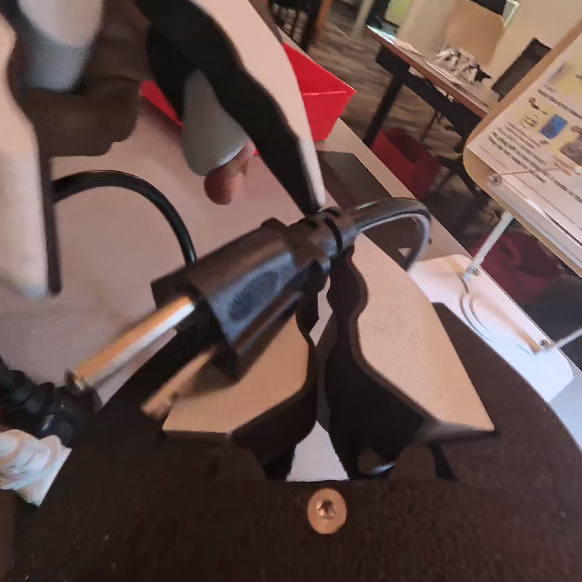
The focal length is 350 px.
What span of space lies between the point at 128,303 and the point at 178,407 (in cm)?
26.2

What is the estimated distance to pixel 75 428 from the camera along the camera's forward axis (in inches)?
8.62

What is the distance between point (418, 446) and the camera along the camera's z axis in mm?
62

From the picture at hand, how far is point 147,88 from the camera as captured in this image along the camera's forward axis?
0.501m

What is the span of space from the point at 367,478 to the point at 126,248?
290 mm

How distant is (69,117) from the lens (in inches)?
5.30

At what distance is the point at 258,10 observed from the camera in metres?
0.105

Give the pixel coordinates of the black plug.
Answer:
[243,289]

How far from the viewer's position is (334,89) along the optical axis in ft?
1.968

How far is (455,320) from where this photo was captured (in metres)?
0.086

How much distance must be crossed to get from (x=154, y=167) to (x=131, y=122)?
308 mm

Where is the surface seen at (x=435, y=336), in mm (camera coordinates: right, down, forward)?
(36, 11, 82)

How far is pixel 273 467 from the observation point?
0.847 ft

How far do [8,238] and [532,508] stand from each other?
0.091 metres

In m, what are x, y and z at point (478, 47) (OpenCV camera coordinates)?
(1.004, -1.300, 1.608)
